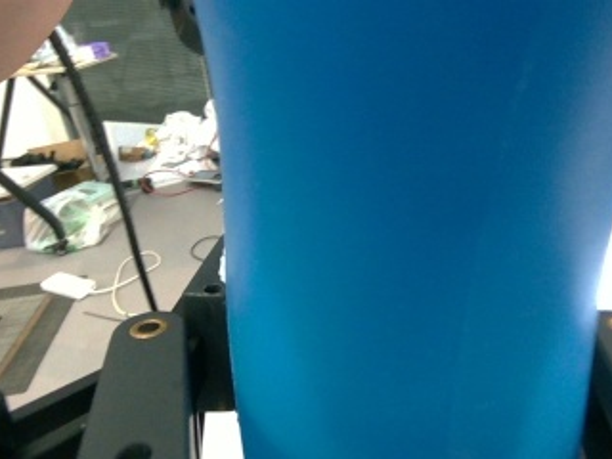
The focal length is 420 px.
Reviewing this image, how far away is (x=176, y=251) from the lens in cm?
194.8

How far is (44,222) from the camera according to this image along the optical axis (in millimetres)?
1973

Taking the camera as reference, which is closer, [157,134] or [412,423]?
[412,423]

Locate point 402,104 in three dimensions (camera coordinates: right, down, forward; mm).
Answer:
(9, -12, 40)

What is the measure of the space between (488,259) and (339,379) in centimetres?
2.4

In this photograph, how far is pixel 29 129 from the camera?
3123 mm

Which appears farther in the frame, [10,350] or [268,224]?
[10,350]

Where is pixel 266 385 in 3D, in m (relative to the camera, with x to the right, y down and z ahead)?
(-0.006, 0.023, 0.060)

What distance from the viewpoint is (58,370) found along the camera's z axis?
133.5 cm

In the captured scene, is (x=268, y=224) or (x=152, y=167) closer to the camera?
(x=268, y=224)

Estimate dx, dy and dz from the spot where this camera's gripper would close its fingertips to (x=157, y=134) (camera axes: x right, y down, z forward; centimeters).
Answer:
(-115.1, -73.6, 313.7)

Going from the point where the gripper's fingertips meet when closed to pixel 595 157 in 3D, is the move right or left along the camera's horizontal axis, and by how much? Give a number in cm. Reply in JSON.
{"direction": "right", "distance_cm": 1.7}

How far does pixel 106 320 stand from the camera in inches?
60.31

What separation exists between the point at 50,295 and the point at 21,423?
6.269 ft

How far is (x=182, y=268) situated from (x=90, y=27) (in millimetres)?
2667

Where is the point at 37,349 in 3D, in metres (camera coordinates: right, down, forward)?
(-0.897, 0.400, 1.423)

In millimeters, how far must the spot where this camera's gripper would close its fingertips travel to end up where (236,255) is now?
59

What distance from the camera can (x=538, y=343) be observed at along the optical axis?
51 millimetres

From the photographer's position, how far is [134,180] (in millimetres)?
2709

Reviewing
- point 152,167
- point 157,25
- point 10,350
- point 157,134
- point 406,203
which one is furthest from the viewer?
point 157,25

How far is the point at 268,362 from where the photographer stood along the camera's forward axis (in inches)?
2.32

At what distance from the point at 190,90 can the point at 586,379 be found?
4.176 m

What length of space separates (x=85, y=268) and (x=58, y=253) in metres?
0.255

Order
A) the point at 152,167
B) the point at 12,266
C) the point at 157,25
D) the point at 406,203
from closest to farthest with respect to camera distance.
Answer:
the point at 406,203, the point at 12,266, the point at 152,167, the point at 157,25

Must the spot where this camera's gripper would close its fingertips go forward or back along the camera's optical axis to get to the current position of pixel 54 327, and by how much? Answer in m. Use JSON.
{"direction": "forward", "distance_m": 1.404}

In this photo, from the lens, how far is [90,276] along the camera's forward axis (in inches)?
71.18

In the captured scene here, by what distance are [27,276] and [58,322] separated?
1.502ft
